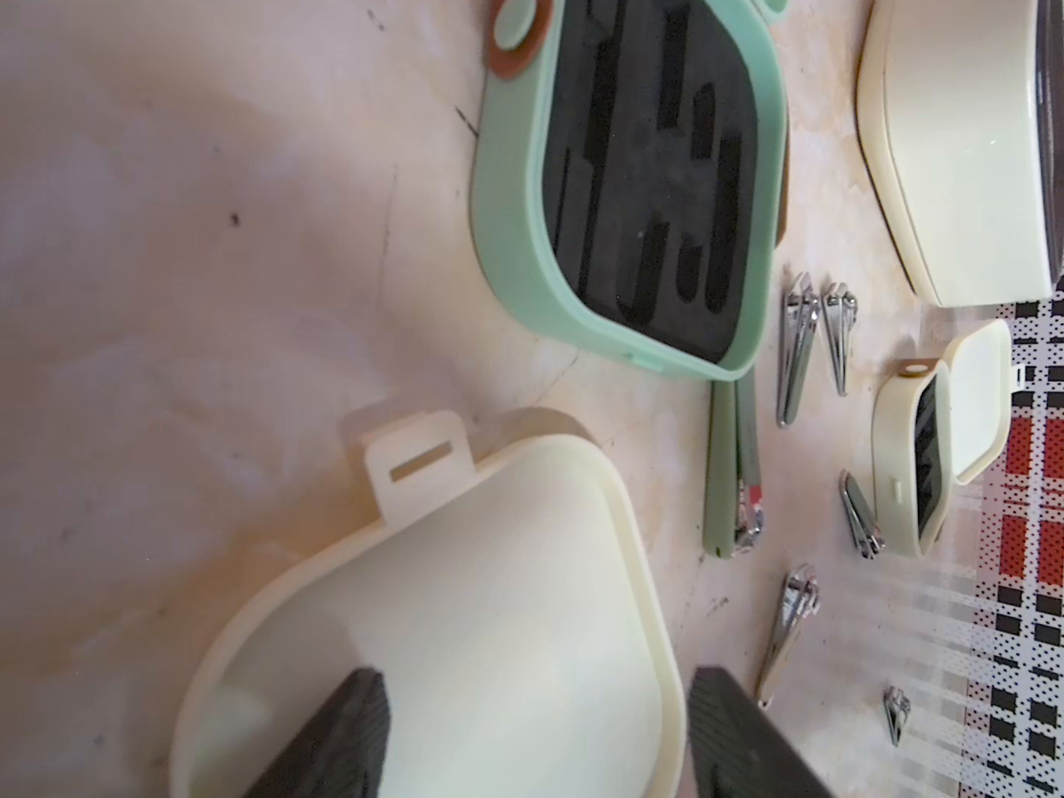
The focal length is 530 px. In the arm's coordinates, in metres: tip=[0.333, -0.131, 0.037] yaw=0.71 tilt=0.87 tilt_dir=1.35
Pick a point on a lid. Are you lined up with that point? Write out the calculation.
Lid: at (492, 597)
Going straight down, the gripper lands at: (448, 649)
Offset right in the picture ≈ 0.012 m
Offset up in the picture ≈ 0.008 m
Picture right, in the arm's axes = (cos(yaw), sin(yaw)) = (cos(0.71), sin(0.71)) = (0.758, 0.652)
Picture up, in the arm's axes = (-sin(yaw), cos(yaw)) = (-0.652, 0.758)
Move = offset right * picture right + offset up * picture up = 0.012 * (0.758, 0.652) + 0.008 * (-0.652, 0.758) = (0.004, 0.014) m
Goal = tip + move = (0.333, -0.131) + (0.004, 0.014) = (0.337, -0.117) m
Distance to move = sqrt(0.004^2 + 0.014^2) = 0.015 m
Lined up (within 0.02 m)? 0.015 < 0.02, so yes
